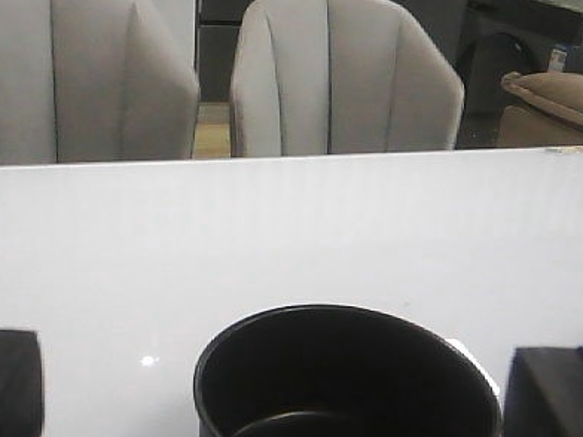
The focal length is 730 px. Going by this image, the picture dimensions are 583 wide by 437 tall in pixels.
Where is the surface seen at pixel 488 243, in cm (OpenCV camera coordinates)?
(21.4, 2.7, 79.8)

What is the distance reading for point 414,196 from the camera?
2.950ft

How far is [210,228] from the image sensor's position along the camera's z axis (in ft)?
2.547

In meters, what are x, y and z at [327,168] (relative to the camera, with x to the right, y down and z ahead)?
(0.048, -0.066, 0.966)

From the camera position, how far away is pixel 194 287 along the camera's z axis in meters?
0.662

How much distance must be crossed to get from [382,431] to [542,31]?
1.920 metres

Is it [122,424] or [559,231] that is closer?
[122,424]

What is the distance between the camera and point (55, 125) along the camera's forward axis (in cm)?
135.4

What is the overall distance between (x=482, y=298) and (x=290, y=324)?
278 millimetres

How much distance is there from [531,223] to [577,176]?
21.1cm

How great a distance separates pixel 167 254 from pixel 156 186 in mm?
176

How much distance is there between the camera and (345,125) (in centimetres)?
148.4

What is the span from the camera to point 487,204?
89.8 centimetres

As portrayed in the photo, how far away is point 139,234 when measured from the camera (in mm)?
748

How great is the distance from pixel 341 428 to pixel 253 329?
97 millimetres

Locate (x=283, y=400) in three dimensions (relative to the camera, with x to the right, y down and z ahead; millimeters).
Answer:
(-6, 124, 496)

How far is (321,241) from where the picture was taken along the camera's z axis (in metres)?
0.769

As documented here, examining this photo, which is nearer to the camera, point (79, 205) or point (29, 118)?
point (79, 205)

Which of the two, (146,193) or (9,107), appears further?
(9,107)

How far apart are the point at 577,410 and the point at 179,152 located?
126.7 cm

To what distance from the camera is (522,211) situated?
888 millimetres

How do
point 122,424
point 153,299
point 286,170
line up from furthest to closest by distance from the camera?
1. point 286,170
2. point 153,299
3. point 122,424

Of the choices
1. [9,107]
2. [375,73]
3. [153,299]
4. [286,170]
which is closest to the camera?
[153,299]
